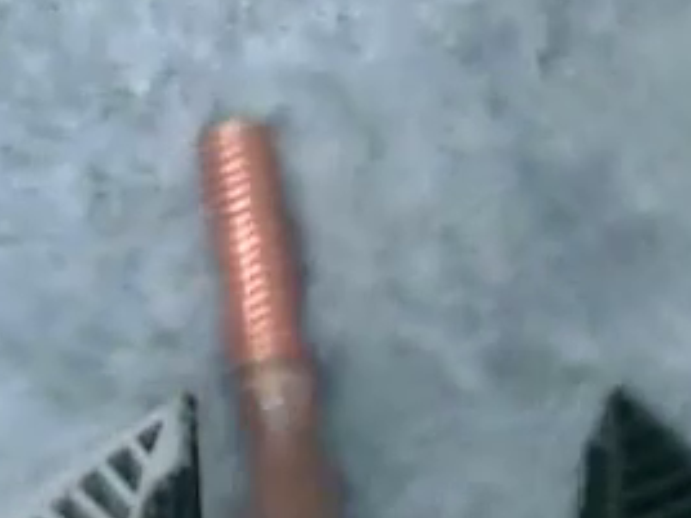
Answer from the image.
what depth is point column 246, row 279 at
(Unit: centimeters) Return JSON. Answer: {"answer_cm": 12.7}
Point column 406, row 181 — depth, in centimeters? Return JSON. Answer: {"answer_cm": 14.0}
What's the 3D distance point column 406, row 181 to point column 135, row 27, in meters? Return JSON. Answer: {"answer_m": 0.036}
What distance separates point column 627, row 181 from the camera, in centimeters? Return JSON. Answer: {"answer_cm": 14.5}
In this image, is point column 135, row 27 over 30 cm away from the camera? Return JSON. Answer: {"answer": false}
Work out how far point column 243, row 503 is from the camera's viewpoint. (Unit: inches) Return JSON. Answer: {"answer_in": 5.3}
